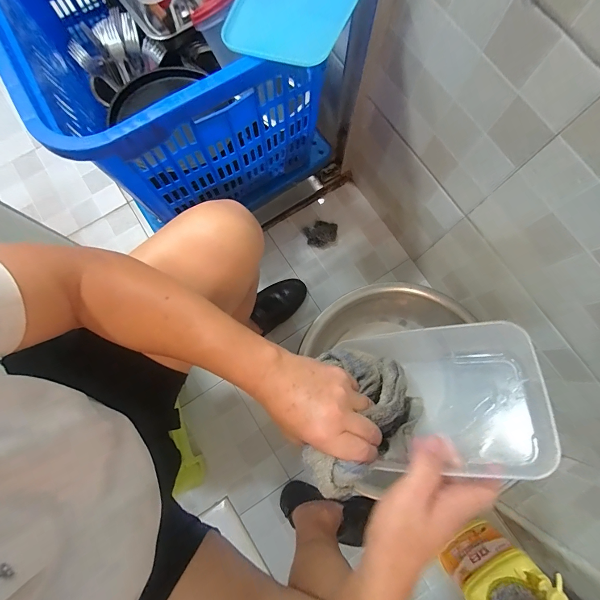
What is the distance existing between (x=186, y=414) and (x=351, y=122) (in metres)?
0.823

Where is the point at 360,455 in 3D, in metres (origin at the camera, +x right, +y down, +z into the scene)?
(0.060, 0.152, 0.311)

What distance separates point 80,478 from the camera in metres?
0.281

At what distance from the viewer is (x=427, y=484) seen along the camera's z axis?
0.935 feet

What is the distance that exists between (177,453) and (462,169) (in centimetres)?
67.5

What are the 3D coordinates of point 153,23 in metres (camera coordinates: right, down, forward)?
(-0.277, -0.522, 0.603)

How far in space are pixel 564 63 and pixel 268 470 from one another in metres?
0.900

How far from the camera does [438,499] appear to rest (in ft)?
0.937

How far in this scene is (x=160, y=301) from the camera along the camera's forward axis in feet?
1.077

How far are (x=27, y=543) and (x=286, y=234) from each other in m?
0.784

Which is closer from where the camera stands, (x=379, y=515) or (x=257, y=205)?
(x=379, y=515)

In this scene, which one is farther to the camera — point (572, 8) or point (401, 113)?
point (401, 113)

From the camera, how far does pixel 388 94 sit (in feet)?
2.011

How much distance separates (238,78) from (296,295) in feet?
1.727

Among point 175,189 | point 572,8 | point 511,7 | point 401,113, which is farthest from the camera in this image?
point 401,113

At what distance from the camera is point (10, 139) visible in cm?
94.5

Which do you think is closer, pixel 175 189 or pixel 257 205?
pixel 175 189

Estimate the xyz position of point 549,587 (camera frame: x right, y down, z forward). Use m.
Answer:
(0.436, 0.502, 0.556)

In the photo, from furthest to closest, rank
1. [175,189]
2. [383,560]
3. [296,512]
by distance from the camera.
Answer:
[296,512] > [175,189] > [383,560]

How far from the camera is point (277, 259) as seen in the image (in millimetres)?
881

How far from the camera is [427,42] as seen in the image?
490 millimetres

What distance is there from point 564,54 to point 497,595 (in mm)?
826

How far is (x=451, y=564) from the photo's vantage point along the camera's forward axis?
2.222ft
